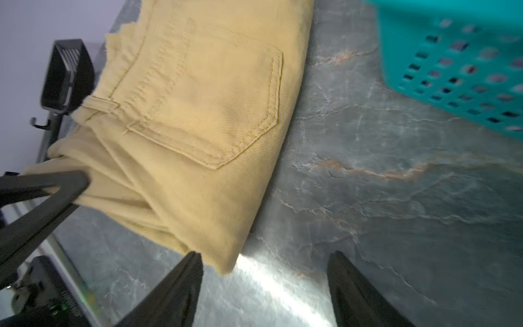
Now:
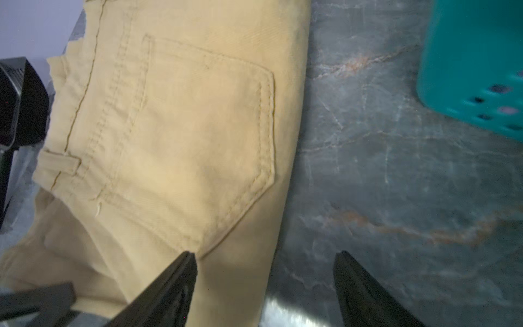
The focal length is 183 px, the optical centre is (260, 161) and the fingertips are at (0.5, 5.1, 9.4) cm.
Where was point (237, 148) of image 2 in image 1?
[252, 100]
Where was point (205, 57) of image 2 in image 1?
[234, 38]
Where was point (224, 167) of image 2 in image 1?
[241, 112]
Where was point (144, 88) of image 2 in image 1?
[185, 58]
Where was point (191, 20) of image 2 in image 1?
[226, 10]
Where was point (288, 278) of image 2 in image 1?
[282, 206]
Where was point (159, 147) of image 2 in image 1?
[192, 99]
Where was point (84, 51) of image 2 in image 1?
[137, 30]
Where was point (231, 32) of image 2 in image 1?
[254, 21]
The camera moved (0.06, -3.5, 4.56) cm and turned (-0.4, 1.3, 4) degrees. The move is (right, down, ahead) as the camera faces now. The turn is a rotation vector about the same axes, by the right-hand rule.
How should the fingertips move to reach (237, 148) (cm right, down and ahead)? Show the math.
Same point in image 1: (252, 100)
Lens distortion: small, but non-square pixels can throw off triangulation
Depth ≈ 11.3 cm
Right of the camera = (x - centre x) * depth / focal length = (237 - 260) * 11.3 / 183 = -1.4 cm
Down from the camera = (y - centre y) * depth / focal length = (148 - 161) * 11.3 / 183 = -0.8 cm
Offset = (right, down, depth) - fingertips = (-1.4, -0.8, 11.3) - (0.5, 5.1, 9.4) = (-1.9, -5.9, 1.9) cm
If I closed now, would that point be between the fingertips? no
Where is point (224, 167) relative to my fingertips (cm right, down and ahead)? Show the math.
Same point in image 1: (241, 112)
Lens distortion: small, but non-square pixels can throw off triangulation
Depth ≈ 11.3 cm
Right of the camera = (x - centre x) * depth / focal length = (224 - 260) * 11.3 / 183 = -2.2 cm
Down from the camera = (y - centre y) * depth / focal length = (167 - 161) * 11.3 / 183 = 0.4 cm
Offset = (right, down, depth) - fingertips = (-2.2, 0.4, 11.3) - (0.5, 5.1, 9.4) = (-2.7, -4.7, 1.9) cm
If I closed now, would that point be between the fingertips? no
